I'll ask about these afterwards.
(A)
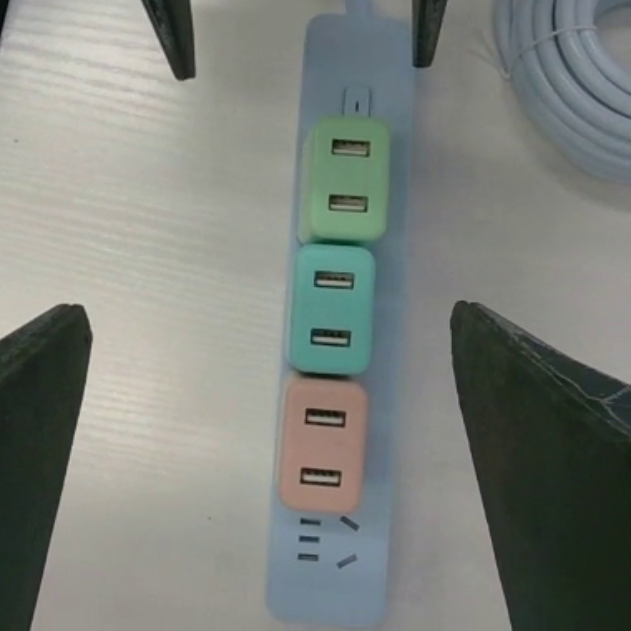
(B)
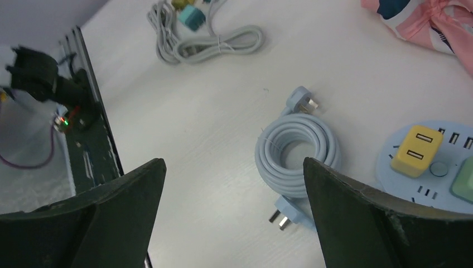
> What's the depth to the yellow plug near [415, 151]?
Judging by eye, the yellow plug near [415, 151] is 21.7 cm from the camera.
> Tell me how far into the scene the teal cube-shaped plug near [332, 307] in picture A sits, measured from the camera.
In camera coordinates, the teal cube-shaped plug near [332, 307] in picture A has a depth of 22.4 cm.
